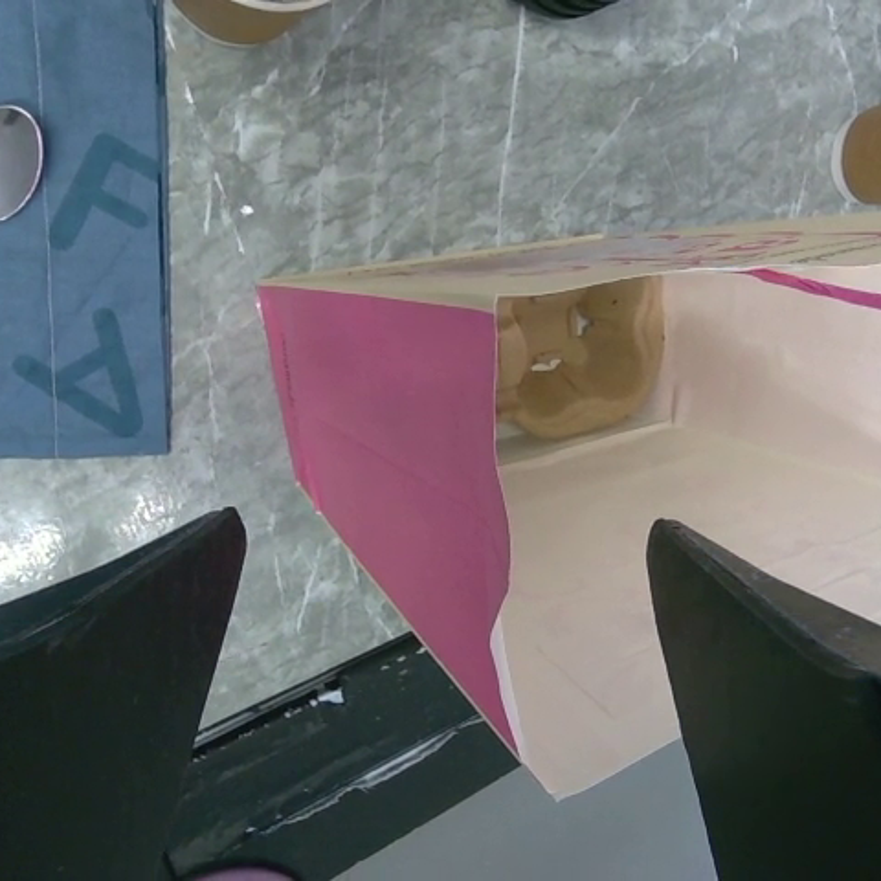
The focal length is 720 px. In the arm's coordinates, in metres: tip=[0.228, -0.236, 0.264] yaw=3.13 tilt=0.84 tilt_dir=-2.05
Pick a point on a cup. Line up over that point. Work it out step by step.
Cup: at (230, 32)
Where the gripper would land: (245, 409)
Gap right in the picture ≈ -0.007 m
Gap up in the picture ≈ 0.171 m
Picture right, in the arm's axes = (cos(yaw), sin(yaw)) = (cos(3.13), sin(3.13)) = (-1.000, 0.012)
Picture up, in the arm's axes = (-sin(yaw), cos(yaw)) = (-0.012, -1.000)
Move = gap right · picture right + gap up · picture up = -0.007 · (-1.000, 0.012) + 0.171 · (-0.012, -1.000) = (0.005, -0.171) m
Goal = tip + move = (0.228, -0.236) + (0.005, -0.171) = (0.233, -0.407) m
Distance to move = √(0.005² + (-0.171)²) = 0.171 m
Lined up before the move (within 0.02 m)? 0.171 ≥ 0.02, so no
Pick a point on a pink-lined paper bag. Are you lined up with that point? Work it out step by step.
Pink-lined paper bag: at (847, 421)
Where the gripper would land: (245, 409)
Gap right in the picture ≈ 0.217 m
Gap up in the picture ≈ 0.007 m
Picture right, in the arm's axes = (cos(yaw), sin(yaw)) = (cos(3.13), sin(3.13)) = (-1.000, 0.012)
Picture up, in the arm's axes = (-sin(yaw), cos(yaw)) = (-0.012, -1.000)
Move = gap right · picture right + gap up · picture up = 0.217 · (-1.000, 0.012) + 0.007 · (-0.012, -1.000) = (-0.217, -0.004) m
Goal = tip + move = (0.228, -0.236) + (-0.217, -0.004) = (0.011, -0.240) m
Distance to move = √((-0.217)² + (-0.004)²) = 0.217 m
Lined up (within 0.02 m)? 0.217 ≥ 0.02, so no
